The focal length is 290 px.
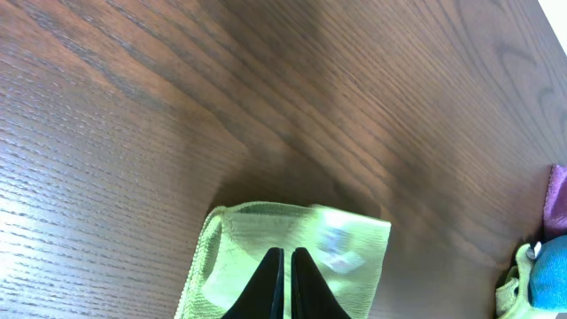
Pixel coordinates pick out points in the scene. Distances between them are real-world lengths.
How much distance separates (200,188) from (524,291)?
0.477 m

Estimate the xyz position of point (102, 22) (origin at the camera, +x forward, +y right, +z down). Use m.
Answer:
(0.148, -0.095, -0.071)

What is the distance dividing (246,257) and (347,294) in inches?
3.28

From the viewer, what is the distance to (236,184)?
19.5cm

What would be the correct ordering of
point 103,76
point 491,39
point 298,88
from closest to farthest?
point 103,76
point 298,88
point 491,39

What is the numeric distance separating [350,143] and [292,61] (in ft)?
0.274

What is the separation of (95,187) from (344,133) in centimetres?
17.6

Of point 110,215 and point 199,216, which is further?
point 199,216

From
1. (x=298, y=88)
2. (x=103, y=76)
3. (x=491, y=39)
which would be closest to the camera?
(x=103, y=76)

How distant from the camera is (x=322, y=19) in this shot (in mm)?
214

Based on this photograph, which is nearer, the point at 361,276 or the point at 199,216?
the point at 199,216

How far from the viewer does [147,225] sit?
0.560ft

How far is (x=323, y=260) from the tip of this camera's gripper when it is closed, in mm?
123

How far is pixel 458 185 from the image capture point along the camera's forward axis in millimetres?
332

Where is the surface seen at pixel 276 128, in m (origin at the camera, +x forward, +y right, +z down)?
(0.206, -0.007, -0.023)

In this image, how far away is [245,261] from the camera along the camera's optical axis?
0.639 feet

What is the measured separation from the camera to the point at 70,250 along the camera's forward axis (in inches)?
6.02

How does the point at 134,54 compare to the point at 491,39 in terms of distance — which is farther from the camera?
the point at 491,39

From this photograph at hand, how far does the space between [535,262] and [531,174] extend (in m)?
0.131

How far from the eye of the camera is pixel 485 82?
0.336 meters

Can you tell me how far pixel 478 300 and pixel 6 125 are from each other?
1.695ft

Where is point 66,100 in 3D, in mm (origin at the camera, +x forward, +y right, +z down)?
(144, -111, -30)

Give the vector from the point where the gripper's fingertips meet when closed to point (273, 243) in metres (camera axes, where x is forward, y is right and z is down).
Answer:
(0.105, -0.008, 0.024)

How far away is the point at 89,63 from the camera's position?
0.482 ft

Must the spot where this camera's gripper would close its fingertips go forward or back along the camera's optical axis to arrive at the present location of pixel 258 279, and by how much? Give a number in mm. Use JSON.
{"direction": "back", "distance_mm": 24}

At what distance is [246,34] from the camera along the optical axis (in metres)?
0.187

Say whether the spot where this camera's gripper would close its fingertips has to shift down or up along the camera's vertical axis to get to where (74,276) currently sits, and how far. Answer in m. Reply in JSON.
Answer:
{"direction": "down", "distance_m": 0.030}
